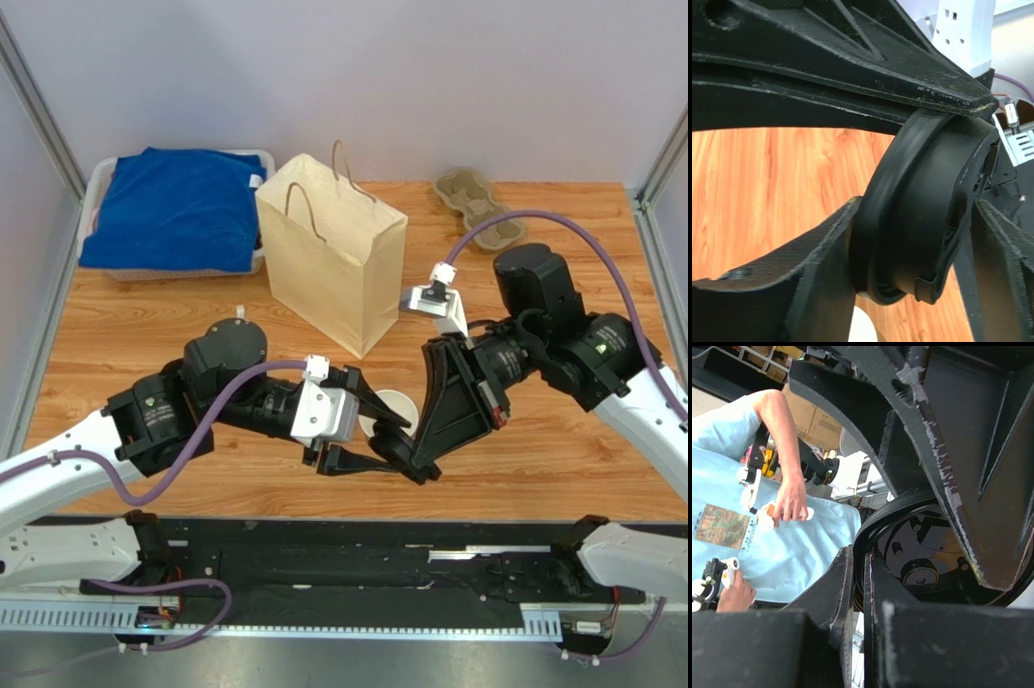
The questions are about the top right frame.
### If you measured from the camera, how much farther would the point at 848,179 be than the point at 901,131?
46.6 cm.

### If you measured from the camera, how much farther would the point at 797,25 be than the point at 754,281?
4.0 cm.

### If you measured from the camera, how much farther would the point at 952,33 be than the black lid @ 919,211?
26.4 cm.

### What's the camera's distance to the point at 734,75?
11.7 cm.

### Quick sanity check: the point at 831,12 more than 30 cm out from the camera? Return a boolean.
False

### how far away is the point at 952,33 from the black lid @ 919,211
31.8 cm.

